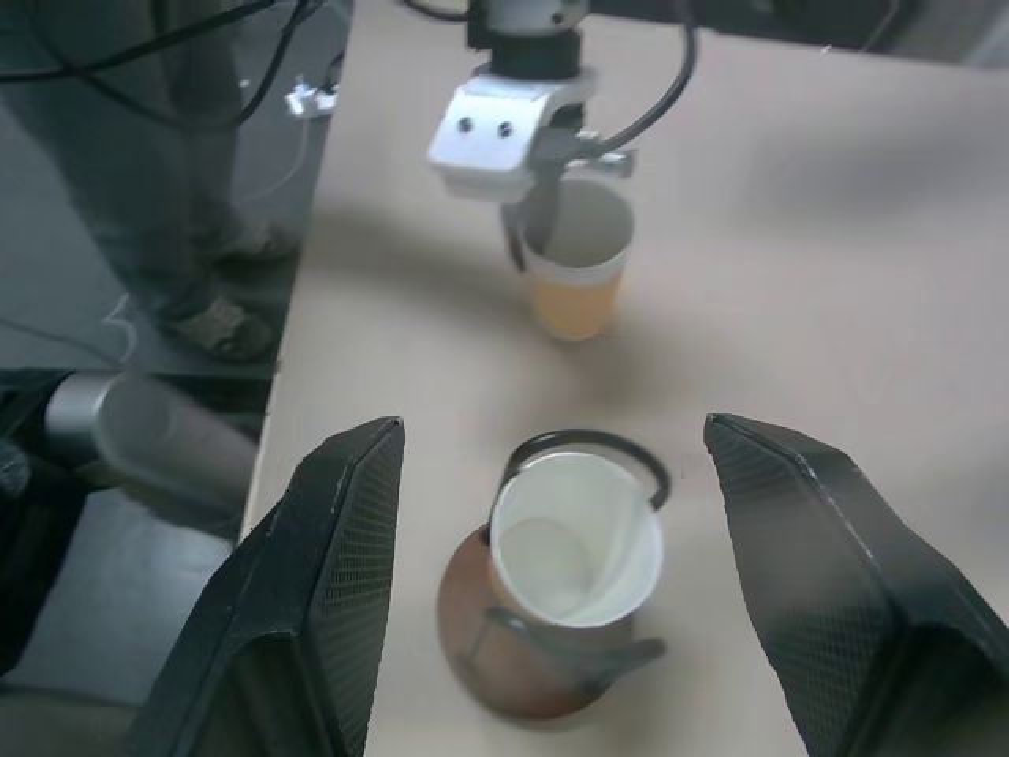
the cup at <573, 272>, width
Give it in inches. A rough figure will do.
2 in, roughly.
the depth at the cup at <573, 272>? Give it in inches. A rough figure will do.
It's about 14 in away.
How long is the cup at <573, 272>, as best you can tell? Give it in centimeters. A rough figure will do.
It's about 10 cm long.
